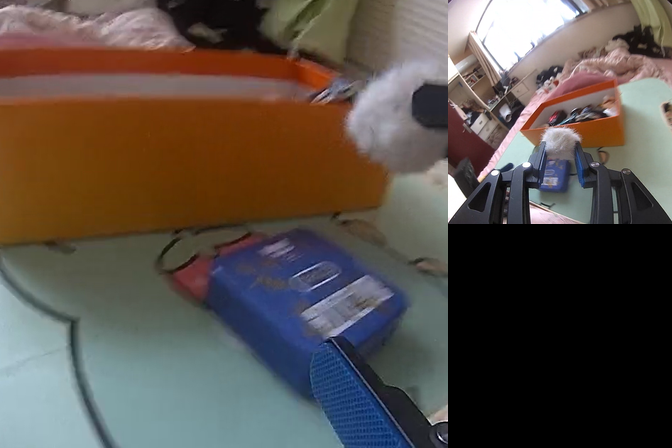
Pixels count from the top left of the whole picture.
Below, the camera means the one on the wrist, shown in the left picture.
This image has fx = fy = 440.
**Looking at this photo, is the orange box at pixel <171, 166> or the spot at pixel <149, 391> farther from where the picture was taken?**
the orange box at pixel <171, 166>

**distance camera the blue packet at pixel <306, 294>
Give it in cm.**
15.2 cm

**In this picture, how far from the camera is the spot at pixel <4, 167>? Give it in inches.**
6.0 in

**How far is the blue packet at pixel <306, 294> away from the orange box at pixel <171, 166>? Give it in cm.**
8.0 cm

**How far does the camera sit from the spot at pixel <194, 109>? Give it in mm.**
179 mm

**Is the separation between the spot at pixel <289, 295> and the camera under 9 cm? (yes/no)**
no

